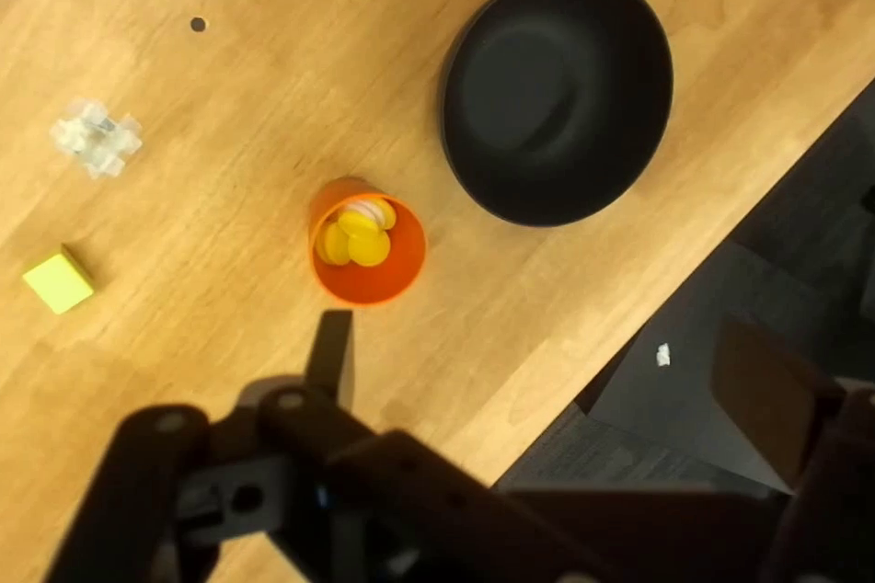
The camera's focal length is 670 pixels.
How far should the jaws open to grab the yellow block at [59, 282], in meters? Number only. 0.034
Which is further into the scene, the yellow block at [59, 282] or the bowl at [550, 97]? bowl
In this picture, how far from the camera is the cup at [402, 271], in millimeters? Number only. 456
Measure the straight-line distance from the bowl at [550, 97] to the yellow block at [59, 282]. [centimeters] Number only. 37.1
